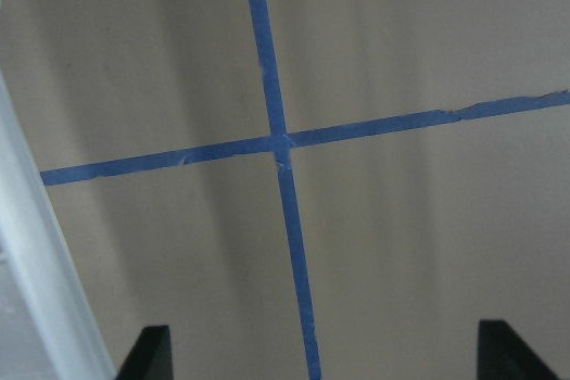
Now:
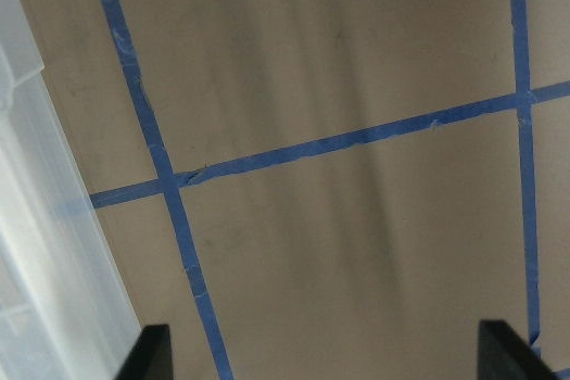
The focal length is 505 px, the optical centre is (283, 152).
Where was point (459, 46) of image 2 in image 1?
[203, 84]
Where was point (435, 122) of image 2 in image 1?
[184, 160]
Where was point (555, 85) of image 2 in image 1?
[314, 130]
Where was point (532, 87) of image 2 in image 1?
[289, 131]
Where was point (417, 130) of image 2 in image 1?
[165, 167]
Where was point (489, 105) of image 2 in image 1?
[242, 147]
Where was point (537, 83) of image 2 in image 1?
[294, 127]
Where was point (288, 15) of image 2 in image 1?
[11, 42]
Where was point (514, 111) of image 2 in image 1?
[270, 154]
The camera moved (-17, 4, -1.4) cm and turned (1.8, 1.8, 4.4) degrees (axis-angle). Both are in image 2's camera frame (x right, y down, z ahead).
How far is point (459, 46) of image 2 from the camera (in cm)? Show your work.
Match in image 1: (203, 84)
Lens distortion: small
Without the rotation = (203, 84) rotated by (-1.8, -1.8, -4.4) degrees = (183, 107)
Parallax in x = 183 - 459 = -276 px
Pixels from centre = 183 - 283 = -100 px
Depth = (focal length · move right - pixels from centre · move ahead) / parallax = (505 · (-17) - (-100) · (-1.4)) / (-276) = (-8585 - 140) / (-276) = -8725 / (-276) = 31.6 cm
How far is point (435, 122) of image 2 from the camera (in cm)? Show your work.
Match in image 1: (184, 160)
Lens distortion: small
Without the rotation = (184, 160) rotated by (-1.8, -1.8, -4.4) degrees = (169, 184)
Parallax in x = 169 - 435 = -266 px
Pixels from centre = 169 - 283 = -114 px
Depth = (focal length · move right - pixels from centre · move ahead) / parallax = (505 · (-17) - (-114) · (-1.4)) / (-266) = (-8585 - 159.6) / (-266) = -8744.6 / (-266) = 32.9 cm
